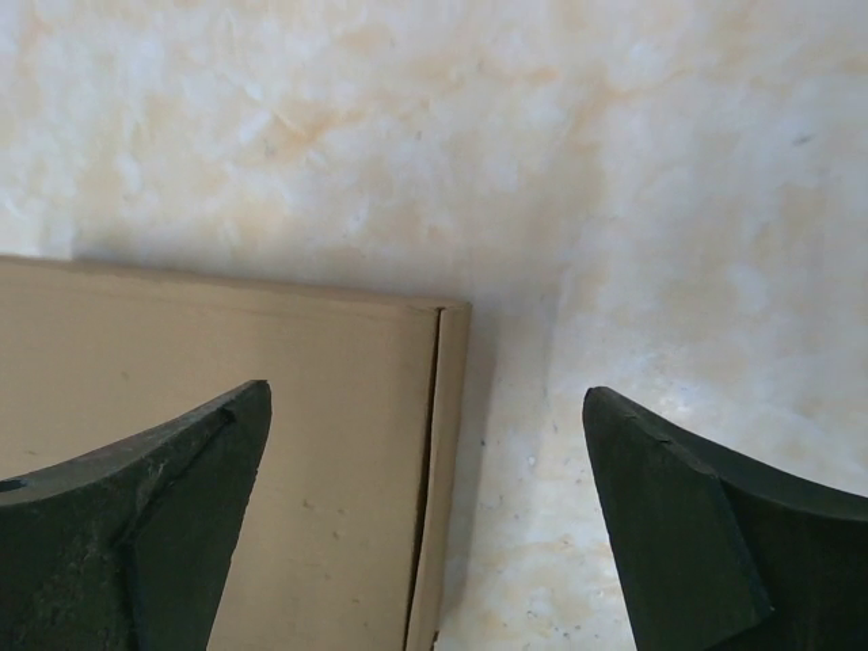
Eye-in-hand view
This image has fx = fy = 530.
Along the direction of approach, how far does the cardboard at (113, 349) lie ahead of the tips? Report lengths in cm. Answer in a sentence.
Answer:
The cardboard at (113, 349) lies ahead of the gripper tips, along the gripper axis, by 7.7 cm.
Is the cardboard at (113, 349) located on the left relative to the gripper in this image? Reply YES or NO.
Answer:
YES
